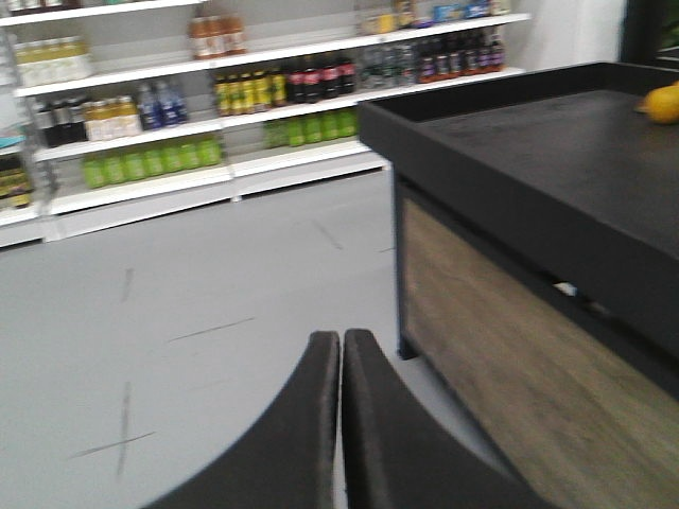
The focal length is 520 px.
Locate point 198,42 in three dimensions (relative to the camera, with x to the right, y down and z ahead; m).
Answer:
(-0.709, -1.012, 2.733)

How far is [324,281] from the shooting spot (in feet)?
6.615

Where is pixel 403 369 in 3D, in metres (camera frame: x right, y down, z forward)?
(0.194, 0.378, 1.512)

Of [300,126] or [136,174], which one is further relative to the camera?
[300,126]

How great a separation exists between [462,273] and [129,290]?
1.524 meters

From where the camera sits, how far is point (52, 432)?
145.1 cm

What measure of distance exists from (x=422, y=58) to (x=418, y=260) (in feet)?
6.892

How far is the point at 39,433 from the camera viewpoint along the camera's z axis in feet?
4.766

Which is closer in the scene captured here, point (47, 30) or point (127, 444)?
point (127, 444)

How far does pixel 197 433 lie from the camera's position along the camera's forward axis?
1383 mm

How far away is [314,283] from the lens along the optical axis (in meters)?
2.016

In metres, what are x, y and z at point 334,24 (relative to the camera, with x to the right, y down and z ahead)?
(-0.009, -1.273, 3.142)

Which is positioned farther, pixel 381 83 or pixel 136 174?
pixel 381 83

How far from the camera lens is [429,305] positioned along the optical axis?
4.202 ft

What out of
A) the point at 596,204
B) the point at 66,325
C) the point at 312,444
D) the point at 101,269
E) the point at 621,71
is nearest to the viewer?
the point at 312,444

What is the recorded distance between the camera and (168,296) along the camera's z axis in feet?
6.715

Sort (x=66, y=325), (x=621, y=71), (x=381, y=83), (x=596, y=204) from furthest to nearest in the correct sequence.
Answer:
(x=381, y=83)
(x=66, y=325)
(x=621, y=71)
(x=596, y=204)

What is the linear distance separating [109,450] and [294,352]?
561 mm

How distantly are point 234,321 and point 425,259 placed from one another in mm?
856

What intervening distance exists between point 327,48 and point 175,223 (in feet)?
4.099

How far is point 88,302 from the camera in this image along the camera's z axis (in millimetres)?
2073

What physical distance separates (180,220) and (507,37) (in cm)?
239.2

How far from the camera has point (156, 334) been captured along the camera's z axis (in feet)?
5.981
